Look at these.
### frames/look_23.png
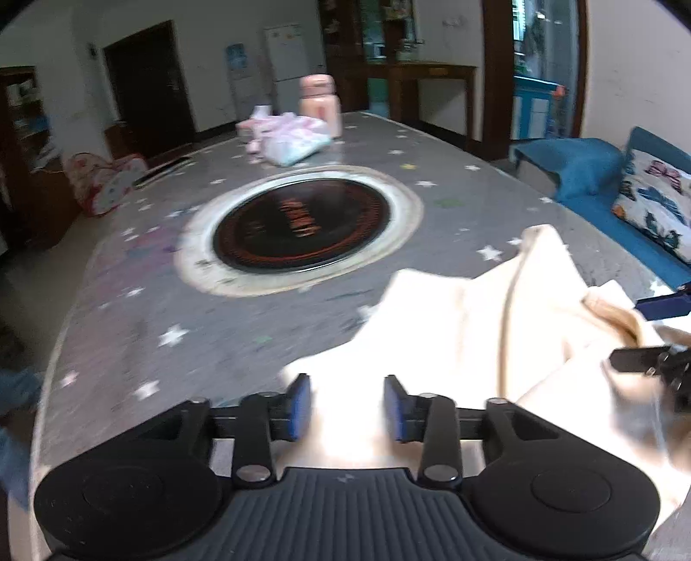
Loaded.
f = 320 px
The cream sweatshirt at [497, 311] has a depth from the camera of 23 cm.
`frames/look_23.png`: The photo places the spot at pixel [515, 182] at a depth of 43 cm.
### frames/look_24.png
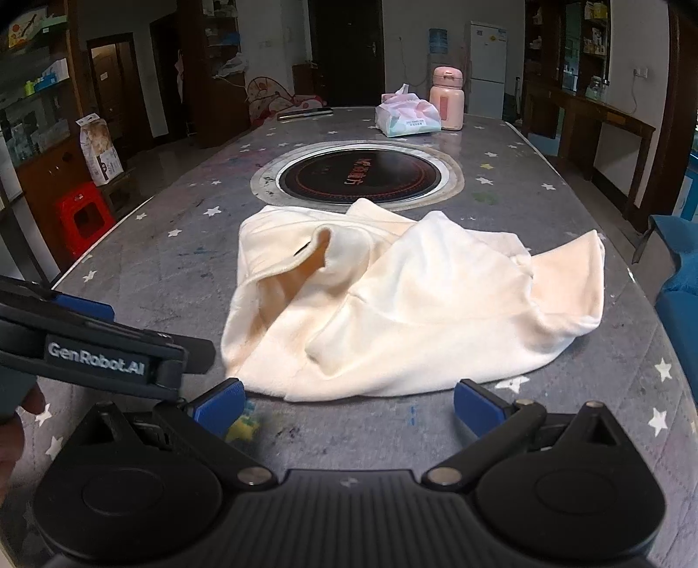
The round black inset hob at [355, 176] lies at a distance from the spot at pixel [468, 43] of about 438 cm.
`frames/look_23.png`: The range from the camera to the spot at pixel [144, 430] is 7 cm.
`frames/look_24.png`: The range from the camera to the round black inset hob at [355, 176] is 45 cm.
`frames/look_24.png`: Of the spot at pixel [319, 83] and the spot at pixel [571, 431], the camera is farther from the spot at pixel [319, 83].
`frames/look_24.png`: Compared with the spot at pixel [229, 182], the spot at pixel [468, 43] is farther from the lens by 254 cm.
